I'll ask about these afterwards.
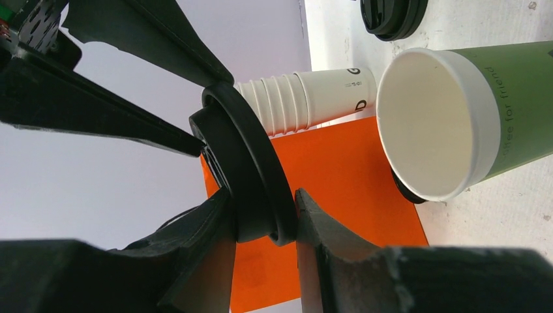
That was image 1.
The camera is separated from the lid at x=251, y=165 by 11.3 centimeters.
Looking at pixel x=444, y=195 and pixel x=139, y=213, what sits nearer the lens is pixel x=444, y=195.
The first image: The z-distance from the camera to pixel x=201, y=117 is 12.5 centimeters.
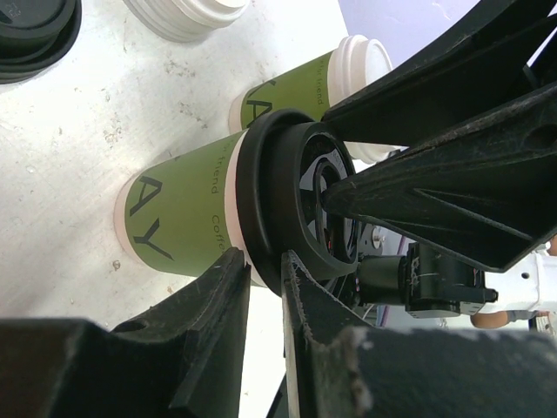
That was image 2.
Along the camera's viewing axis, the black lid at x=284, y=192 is 14.2 centimeters out.
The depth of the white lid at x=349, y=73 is 23.6 centimeters.
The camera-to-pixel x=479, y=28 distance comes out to 15.1 centimeters.
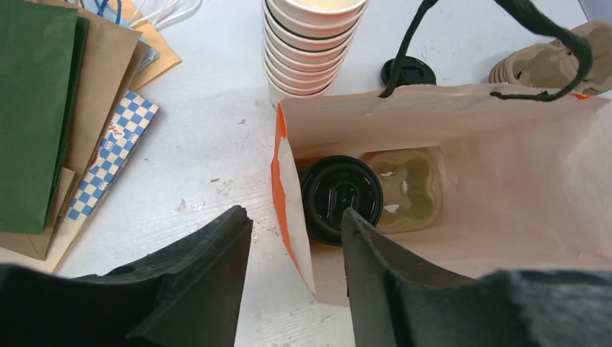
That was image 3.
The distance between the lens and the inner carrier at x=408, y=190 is 43.8 centimeters.
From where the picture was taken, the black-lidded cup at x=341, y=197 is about 29.7 centimeters away.
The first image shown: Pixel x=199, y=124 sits 12.2 centimeters from the camera.
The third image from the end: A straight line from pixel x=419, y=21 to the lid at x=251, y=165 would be 28.1 centimeters long.
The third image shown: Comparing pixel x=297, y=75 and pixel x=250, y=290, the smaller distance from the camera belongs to pixel x=297, y=75.
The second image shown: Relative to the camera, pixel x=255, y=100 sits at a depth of 28.9 centimeters.
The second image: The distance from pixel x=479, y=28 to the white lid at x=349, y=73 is 9.3 centimeters.
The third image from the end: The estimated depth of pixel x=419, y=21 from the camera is 29.1 centimeters.
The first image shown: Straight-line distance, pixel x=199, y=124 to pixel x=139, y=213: 71.8 centimeters.
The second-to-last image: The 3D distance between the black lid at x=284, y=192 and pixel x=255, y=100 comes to 16.7 centimeters.
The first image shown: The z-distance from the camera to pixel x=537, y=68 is 13.8 centimeters.
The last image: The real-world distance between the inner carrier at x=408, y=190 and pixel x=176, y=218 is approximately 31.9 centimeters.
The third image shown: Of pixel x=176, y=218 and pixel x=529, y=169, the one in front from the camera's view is pixel x=529, y=169.
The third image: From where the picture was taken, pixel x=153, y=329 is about 6.0 centimeters away.
